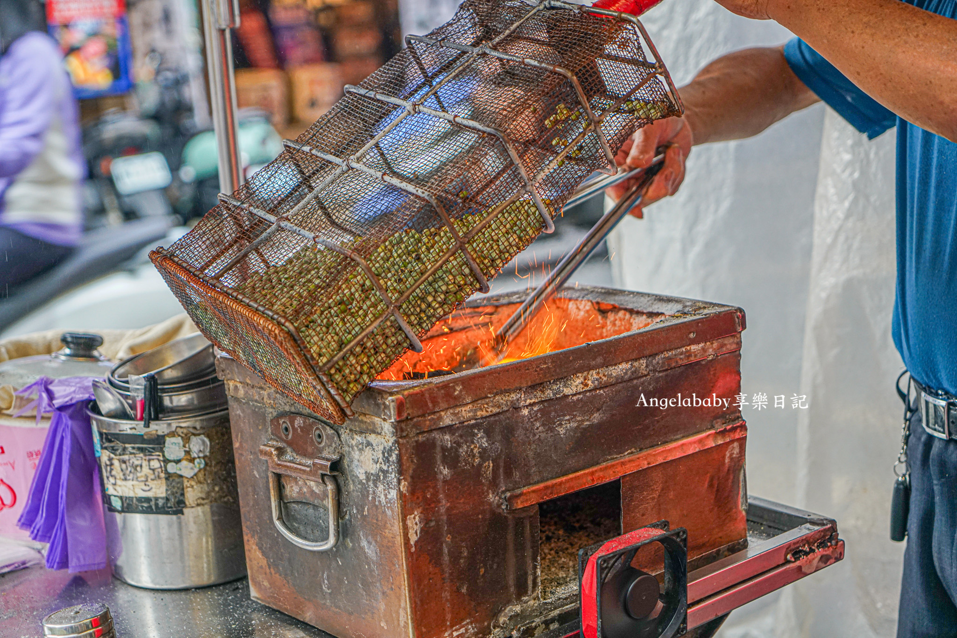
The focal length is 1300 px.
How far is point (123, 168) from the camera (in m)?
4.588
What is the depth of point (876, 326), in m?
2.196
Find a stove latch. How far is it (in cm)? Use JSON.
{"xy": [303, 463], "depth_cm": 132.8}
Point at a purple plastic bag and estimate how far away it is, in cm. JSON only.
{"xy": [67, 480], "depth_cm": 155.4}
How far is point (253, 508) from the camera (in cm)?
141.9
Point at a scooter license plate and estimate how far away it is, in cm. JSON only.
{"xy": [140, 173], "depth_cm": 459.3}
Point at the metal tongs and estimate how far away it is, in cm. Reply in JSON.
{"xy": [571, 255], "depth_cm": 151.2}
